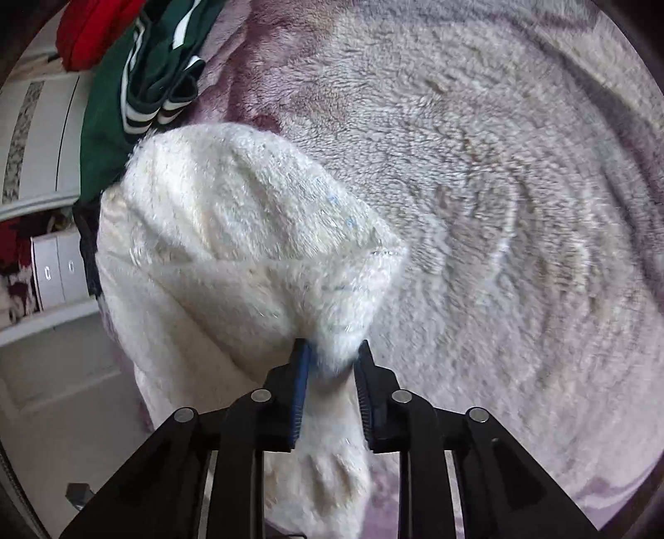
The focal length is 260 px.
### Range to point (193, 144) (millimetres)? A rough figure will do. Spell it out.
One hundred thirteen millimetres

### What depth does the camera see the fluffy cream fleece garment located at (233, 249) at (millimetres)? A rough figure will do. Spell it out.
One hundred ten millimetres

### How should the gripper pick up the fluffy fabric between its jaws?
Pinch a fold gently, then lift slowly.

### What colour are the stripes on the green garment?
The stripes are white.

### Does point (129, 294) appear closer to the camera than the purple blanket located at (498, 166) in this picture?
No

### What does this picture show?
A gripper's two black jaws are at a fluffy piece of fabric lying on a plush blanket, with other clothes and some furniture off to the side.

